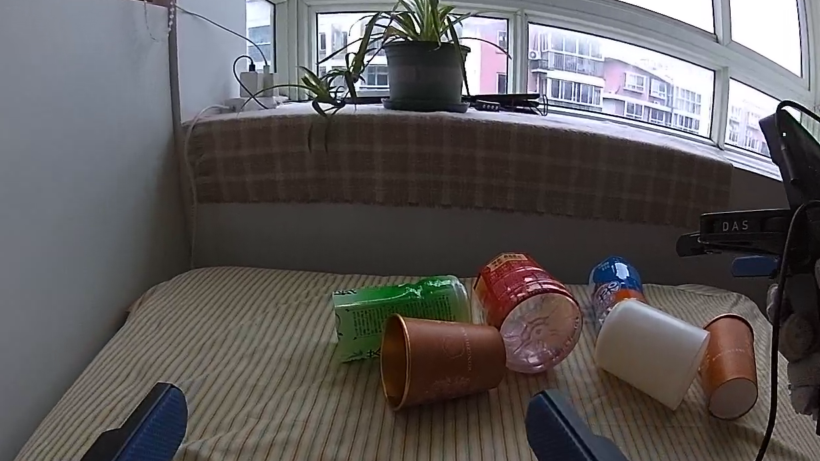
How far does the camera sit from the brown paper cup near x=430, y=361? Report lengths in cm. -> Roughly 27.0 cm.
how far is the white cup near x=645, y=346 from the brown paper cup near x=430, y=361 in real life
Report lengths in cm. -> About 18.5 cm, straight-line.
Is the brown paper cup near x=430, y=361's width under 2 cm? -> No
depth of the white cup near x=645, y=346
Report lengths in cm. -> Its depth is about 26.9 cm.
